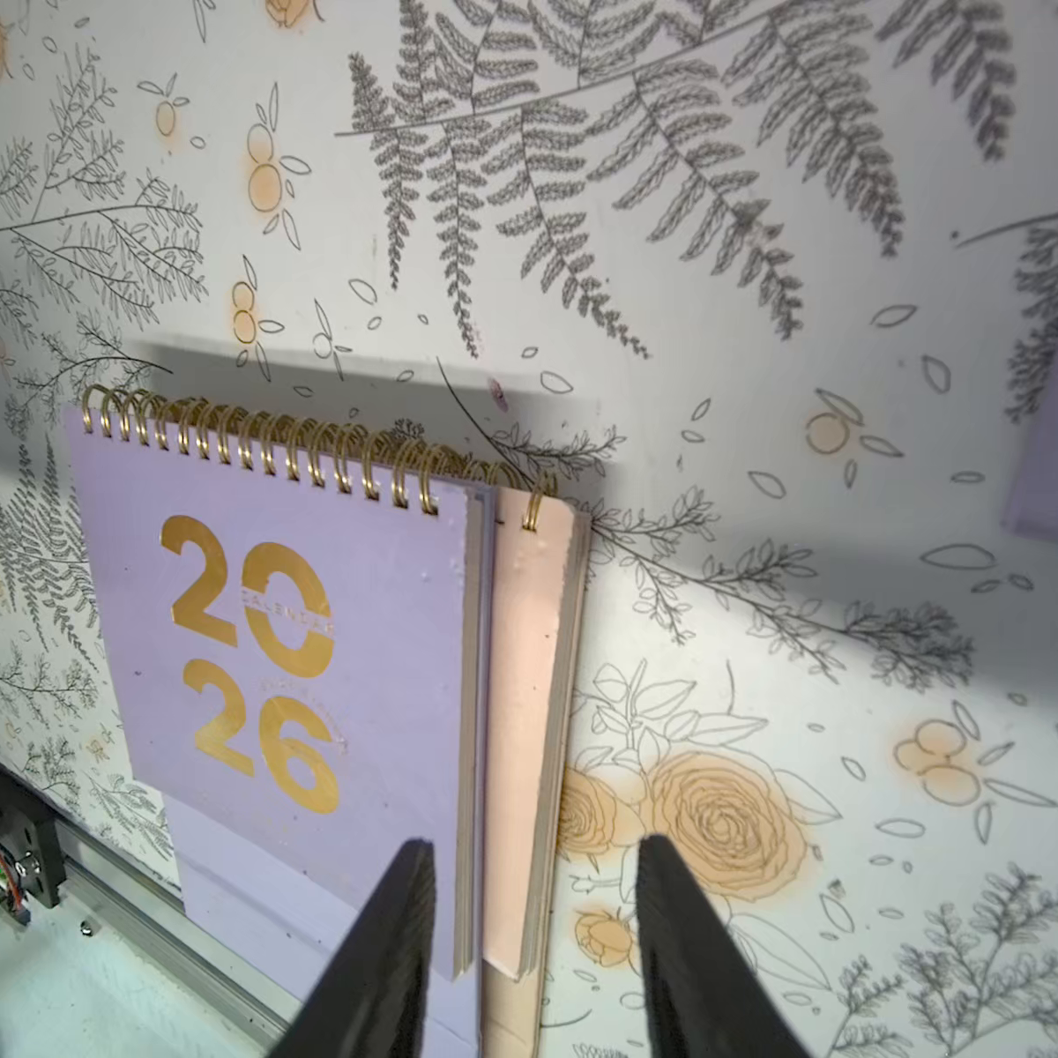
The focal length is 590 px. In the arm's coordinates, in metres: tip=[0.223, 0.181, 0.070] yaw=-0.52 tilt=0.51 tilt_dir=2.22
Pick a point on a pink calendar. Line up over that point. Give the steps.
Pink calendar: pixel (525, 733)
Spot straight below the gripper: (645, 688)
Error right in the image ≈ -0.025 m
Error up in the image ≈ -0.011 m
Image right, in the arm's axes = (cos(yaw), sin(yaw)) = (cos(-0.52), sin(-0.52)) = (0.868, -0.497)
Image up, in the arm's axes = (-sin(yaw), cos(yaw)) = (0.497, 0.868)
Move = error right × image right + error up × image up = -0.025 × (0.868, -0.497) + (-0.011) × (0.497, 0.868) = (-0.027, 0.003) m
Target = tip + move = (0.223, 0.181) + (-0.027, 0.003) = (0.196, 0.184) m
Length of the move = √((-0.027)² + 0.003²) = 0.027 m
Already lined up (within 0.02 m)? 0.027 ≥ 0.02, so no
